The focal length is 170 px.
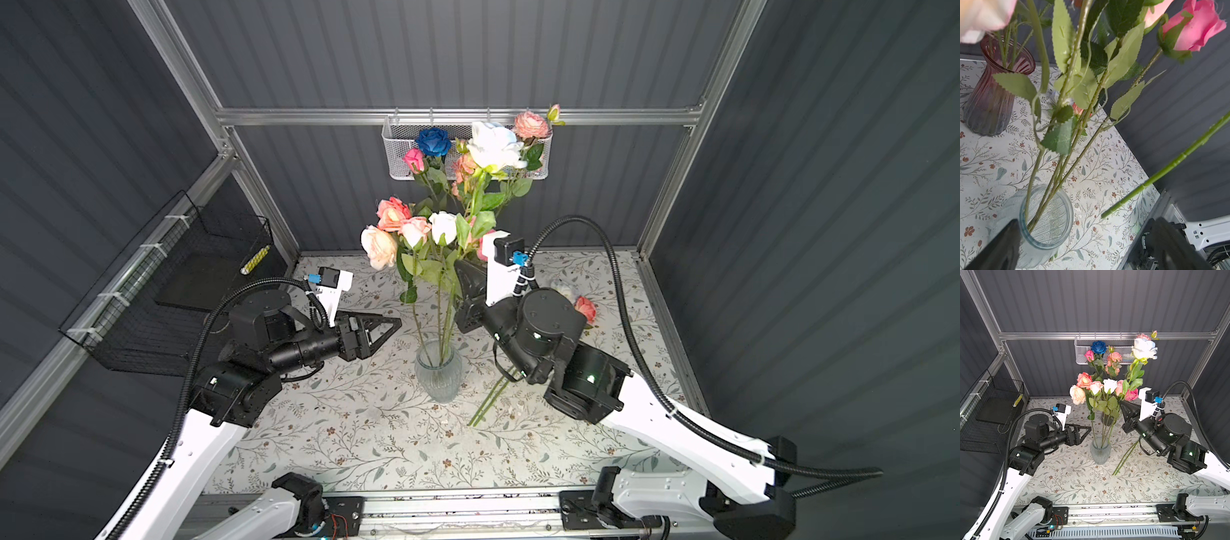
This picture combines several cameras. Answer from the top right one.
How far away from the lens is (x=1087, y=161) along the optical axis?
2.002ft

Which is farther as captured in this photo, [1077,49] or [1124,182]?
[1124,182]

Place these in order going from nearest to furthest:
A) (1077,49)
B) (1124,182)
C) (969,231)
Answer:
(1077,49), (969,231), (1124,182)

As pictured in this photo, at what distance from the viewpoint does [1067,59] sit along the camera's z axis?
118 mm

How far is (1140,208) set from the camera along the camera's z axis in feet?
2.15

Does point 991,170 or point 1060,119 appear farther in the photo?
point 991,170

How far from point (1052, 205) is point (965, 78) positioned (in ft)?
1.47

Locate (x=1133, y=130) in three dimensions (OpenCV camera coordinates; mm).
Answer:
(187, -21, 863)

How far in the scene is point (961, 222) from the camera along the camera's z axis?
31.7 cm

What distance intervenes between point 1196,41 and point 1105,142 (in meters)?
0.56

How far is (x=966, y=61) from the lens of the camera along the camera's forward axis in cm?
49.8

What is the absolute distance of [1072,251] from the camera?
0.42 m

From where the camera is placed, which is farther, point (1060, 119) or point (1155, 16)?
point (1155, 16)

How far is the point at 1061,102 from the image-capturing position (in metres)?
0.13

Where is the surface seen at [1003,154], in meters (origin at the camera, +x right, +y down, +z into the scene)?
(-0.236, 0.046, 0.433)

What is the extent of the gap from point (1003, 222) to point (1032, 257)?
57 mm

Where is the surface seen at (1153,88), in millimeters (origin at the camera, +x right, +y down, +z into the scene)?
(257, -190, 762)

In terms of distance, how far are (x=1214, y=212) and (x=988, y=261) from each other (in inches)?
34.59

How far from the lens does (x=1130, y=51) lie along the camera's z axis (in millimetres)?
176

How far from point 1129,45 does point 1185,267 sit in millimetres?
163

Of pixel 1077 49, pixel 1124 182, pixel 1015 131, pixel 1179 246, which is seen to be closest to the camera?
pixel 1179 246

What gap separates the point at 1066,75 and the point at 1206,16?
163 mm

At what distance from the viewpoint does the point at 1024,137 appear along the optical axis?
497 millimetres
